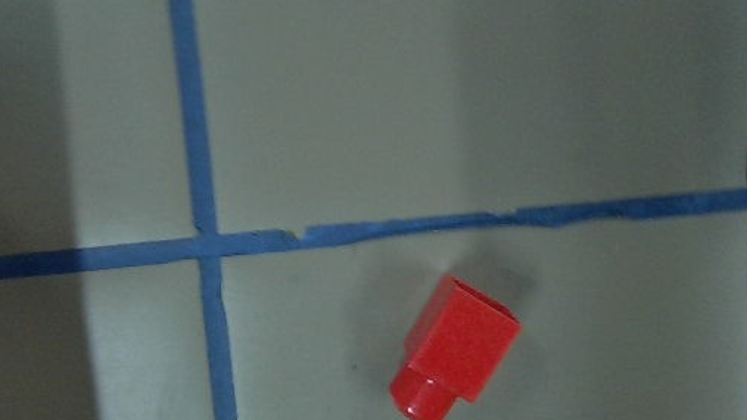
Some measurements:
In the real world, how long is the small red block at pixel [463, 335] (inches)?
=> ~2.3 in
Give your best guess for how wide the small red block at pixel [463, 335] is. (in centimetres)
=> ~3.6 cm
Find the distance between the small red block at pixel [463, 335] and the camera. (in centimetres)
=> ~26.5 cm
